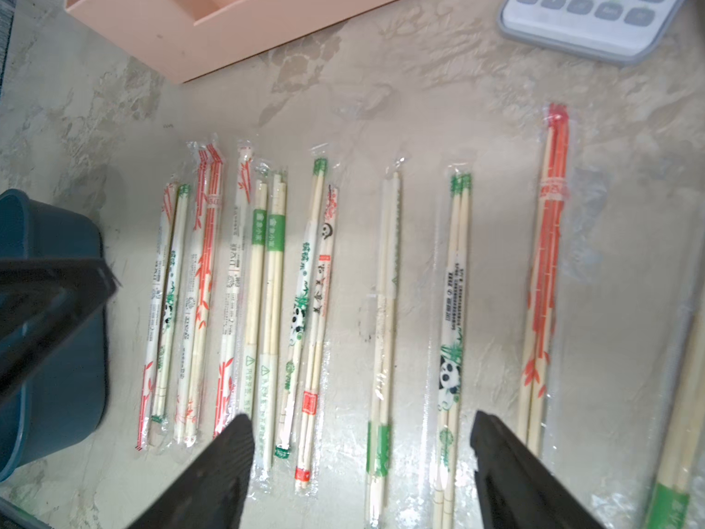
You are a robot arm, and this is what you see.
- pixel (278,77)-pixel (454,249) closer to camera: pixel (454,249)
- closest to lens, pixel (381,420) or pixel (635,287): pixel (635,287)
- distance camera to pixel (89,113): 0.409 m
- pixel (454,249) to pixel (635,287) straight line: 0.091 m
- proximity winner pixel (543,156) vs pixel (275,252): pixel (543,156)
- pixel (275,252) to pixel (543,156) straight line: 0.192 m
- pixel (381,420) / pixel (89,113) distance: 0.494 m
